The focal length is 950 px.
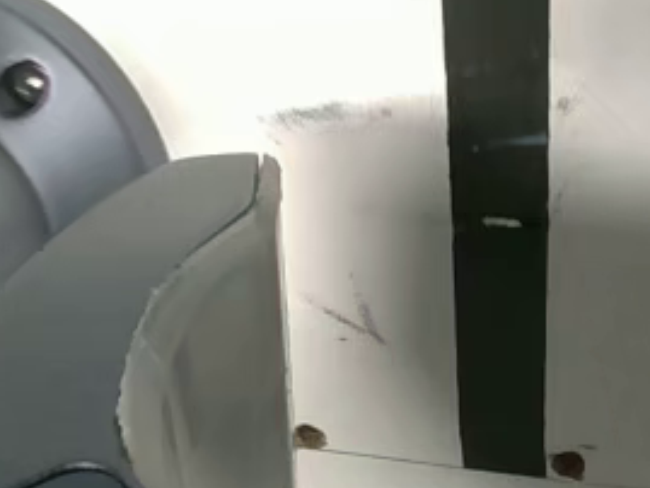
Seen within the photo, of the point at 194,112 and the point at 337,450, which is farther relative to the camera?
the point at 337,450

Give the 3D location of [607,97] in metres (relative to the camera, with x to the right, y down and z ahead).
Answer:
(0.054, -0.028, 0.184)

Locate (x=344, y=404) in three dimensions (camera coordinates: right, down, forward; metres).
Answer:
(0.005, 0.040, 0.237)

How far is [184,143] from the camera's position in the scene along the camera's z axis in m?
0.21

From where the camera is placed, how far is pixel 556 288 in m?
0.21

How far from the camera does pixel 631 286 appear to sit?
201mm

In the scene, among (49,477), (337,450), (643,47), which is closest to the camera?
(49,477)

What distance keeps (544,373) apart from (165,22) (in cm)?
11.5

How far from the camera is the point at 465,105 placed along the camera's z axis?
0.631 ft

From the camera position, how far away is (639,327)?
0.20m

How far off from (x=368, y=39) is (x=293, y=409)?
0.328 ft

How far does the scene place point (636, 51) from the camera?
0.587 feet

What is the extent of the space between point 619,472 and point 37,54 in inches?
6.41

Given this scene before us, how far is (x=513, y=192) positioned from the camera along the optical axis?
19.8 centimetres

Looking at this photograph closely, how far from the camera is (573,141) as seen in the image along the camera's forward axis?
0.19 m

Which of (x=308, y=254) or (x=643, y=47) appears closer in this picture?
(x=643, y=47)

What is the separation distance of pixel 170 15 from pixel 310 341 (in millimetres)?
84

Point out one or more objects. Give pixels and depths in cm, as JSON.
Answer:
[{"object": "strip", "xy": [494, 134], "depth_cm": 19.3}]
